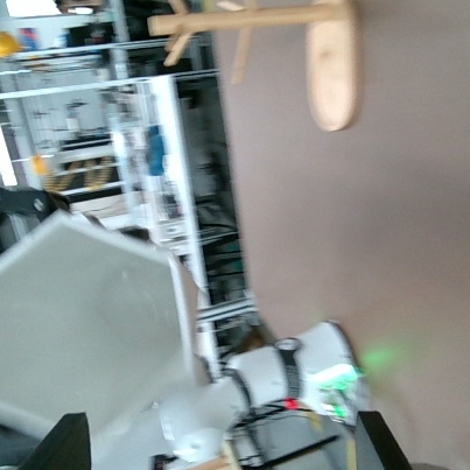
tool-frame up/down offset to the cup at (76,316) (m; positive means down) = -0.01
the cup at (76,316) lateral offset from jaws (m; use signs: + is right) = -0.09
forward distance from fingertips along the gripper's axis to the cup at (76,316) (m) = 0.10
